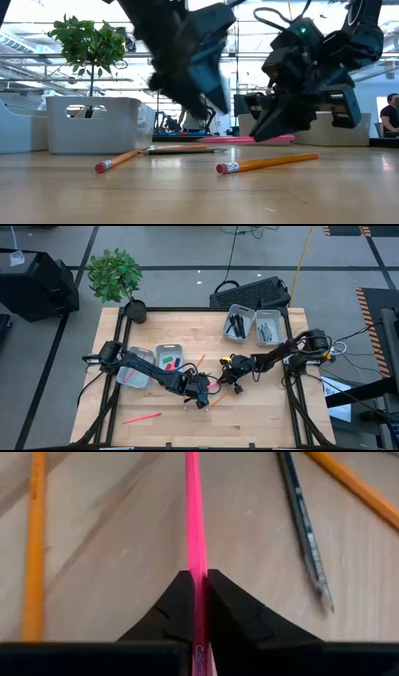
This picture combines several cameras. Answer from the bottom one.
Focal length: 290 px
axial distance tip to the dark pen at 301,513 (m) ... 0.058
in-plane offset from the gripper axis to the dark pen at 301,513 (m; positive means right and up) ... [0.063, 0.010]
